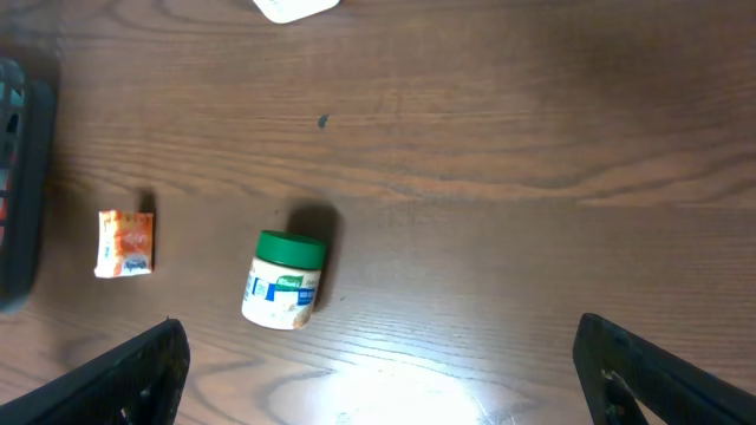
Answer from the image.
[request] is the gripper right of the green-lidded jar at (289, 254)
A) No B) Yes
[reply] B
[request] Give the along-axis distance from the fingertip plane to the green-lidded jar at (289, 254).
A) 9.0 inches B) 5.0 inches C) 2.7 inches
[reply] A
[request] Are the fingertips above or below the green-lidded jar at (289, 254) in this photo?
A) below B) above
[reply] A
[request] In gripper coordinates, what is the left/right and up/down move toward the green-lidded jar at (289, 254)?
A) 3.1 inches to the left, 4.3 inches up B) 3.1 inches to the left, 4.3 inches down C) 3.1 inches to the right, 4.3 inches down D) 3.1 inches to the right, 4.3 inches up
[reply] B
